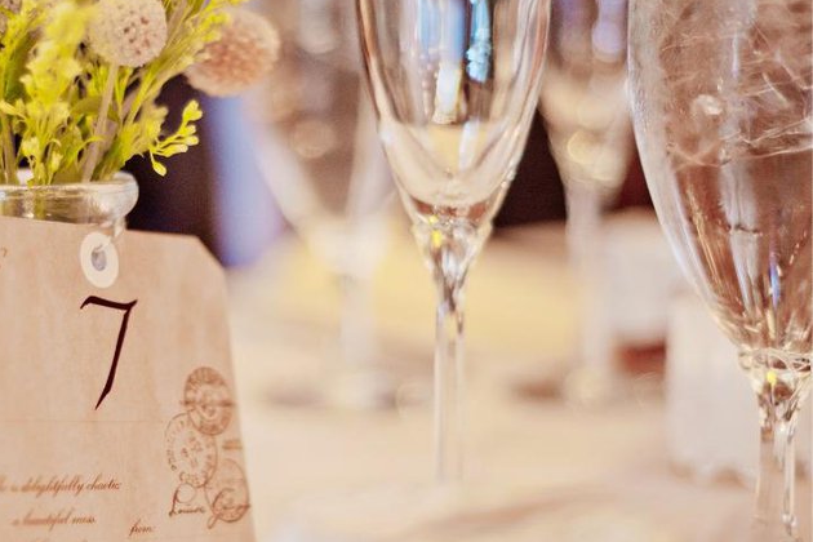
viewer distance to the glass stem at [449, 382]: 0.680 m.
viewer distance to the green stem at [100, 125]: 0.617 m.
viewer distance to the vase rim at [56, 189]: 0.620 m.
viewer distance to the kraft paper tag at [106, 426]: 0.622 m.
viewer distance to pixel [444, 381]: 0.679 m.
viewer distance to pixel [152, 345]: 0.642 m.
